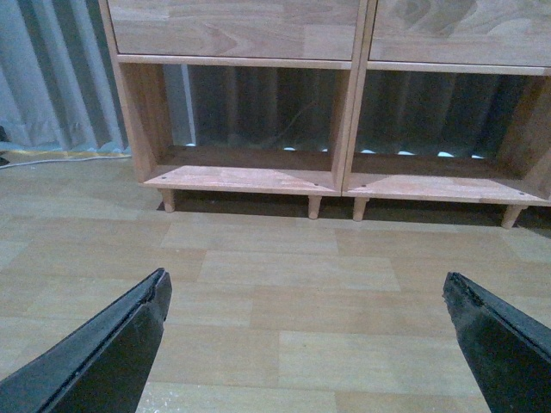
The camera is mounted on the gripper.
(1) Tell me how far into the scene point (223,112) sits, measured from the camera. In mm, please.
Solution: 1234 mm
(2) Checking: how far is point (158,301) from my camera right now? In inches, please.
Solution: 3.6 in
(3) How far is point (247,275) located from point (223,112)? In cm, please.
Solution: 64.4 cm
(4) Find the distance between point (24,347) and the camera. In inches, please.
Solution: 26.5 in
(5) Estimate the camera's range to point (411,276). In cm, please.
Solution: 87.7 cm
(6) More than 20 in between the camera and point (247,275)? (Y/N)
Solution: Y
